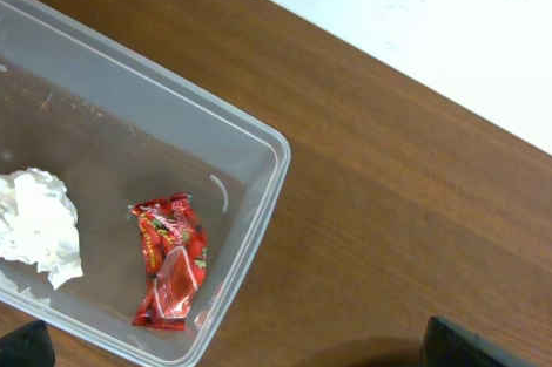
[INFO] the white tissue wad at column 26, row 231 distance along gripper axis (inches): 7
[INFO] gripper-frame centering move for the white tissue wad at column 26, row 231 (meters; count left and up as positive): +0.17, -0.08
